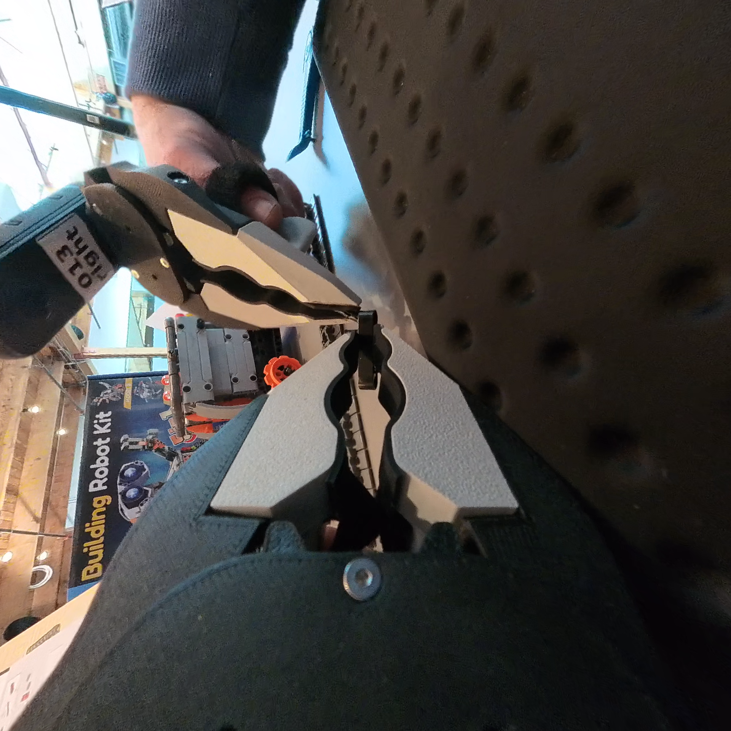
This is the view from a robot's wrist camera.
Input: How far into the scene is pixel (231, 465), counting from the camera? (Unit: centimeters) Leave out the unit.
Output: 7
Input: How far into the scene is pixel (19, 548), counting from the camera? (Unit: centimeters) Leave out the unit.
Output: 445
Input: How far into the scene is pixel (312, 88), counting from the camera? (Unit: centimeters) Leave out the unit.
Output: 25
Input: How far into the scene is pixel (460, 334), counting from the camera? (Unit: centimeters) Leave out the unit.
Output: 10
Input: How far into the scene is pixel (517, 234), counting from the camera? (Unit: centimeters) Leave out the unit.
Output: 8
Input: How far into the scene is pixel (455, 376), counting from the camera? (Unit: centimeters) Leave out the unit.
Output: 10
